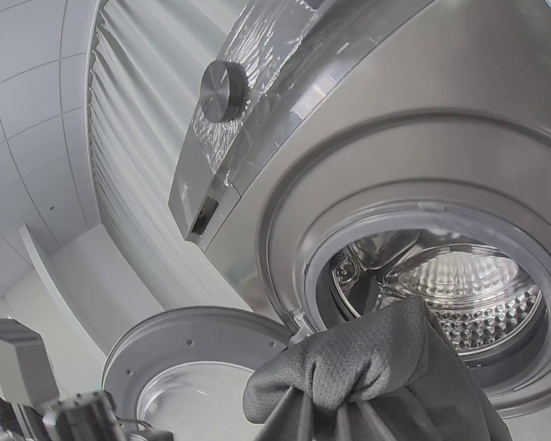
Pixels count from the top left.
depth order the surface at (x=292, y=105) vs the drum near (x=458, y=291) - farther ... The drum near (x=458, y=291)
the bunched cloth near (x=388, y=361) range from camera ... 2 inches
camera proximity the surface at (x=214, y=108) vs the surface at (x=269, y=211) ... The surface at (x=214, y=108)
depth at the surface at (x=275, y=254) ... 13 inches
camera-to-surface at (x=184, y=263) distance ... 78 inches
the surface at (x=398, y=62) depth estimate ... 5 inches
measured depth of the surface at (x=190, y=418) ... 12 inches
